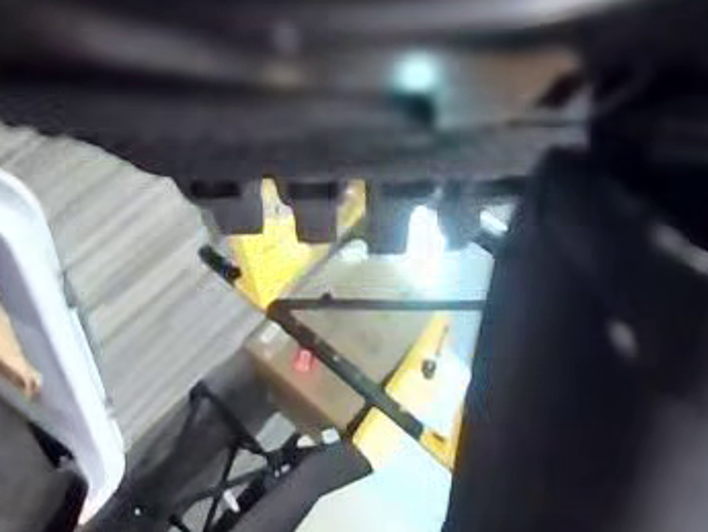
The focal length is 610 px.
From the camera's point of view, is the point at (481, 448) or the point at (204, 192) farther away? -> The point at (204, 192) sits farther back.
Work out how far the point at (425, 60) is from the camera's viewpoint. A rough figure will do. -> 51 mm.
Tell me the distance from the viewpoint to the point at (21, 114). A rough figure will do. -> 59 mm, roughly.
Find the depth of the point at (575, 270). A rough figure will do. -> I'd estimate 50 mm.
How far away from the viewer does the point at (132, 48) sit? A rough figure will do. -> It's 51 mm away.
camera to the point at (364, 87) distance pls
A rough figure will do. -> Roughly 53 mm from the viewpoint.
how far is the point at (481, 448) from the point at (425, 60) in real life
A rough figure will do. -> Around 37 mm.
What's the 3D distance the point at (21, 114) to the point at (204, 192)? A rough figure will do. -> Around 32 mm.
